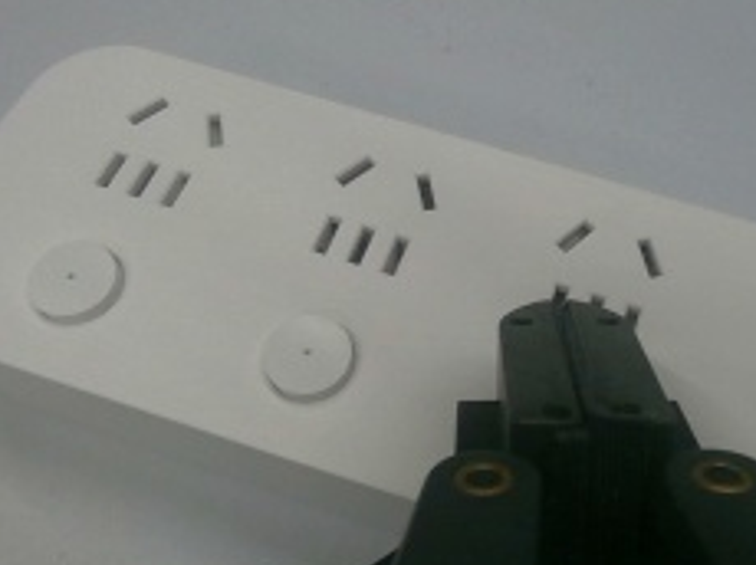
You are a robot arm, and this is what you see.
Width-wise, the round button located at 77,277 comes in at 14 millimeters.
